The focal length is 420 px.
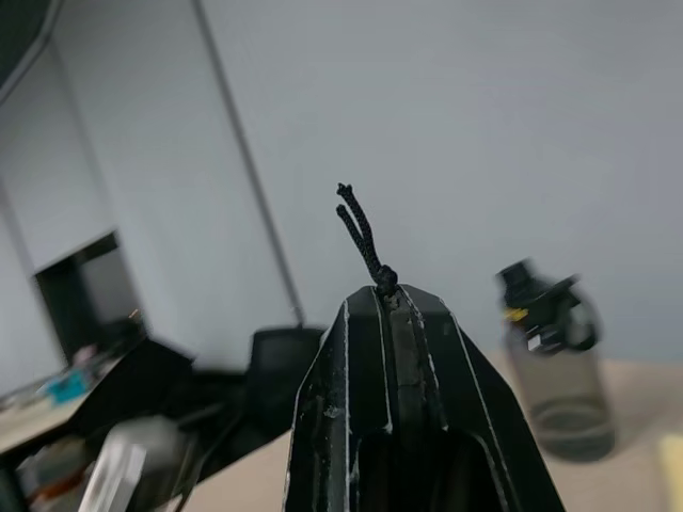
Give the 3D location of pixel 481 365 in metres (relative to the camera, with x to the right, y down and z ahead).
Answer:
(0.023, 0.017, 0.067)

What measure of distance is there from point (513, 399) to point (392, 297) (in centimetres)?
3.0

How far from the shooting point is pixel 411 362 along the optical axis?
6.8cm

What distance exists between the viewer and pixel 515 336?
401 millimetres

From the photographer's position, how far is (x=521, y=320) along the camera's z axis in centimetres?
38.6

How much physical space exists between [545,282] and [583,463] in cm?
17.3

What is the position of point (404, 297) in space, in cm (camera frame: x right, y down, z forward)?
(1.4, 0.8, 8.4)

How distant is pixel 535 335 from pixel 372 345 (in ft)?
1.200

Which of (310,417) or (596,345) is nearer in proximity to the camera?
(310,417)

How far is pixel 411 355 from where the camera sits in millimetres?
69

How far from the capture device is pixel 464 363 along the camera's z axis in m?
0.066

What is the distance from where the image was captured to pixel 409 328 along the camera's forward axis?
0.075 m

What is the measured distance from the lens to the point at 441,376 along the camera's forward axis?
0.209ft

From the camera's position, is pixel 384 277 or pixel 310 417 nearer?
pixel 310 417

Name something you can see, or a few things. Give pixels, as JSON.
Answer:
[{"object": "cord", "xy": [361, 232]}]

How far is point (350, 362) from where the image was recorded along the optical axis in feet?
0.217

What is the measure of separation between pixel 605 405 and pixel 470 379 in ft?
1.348
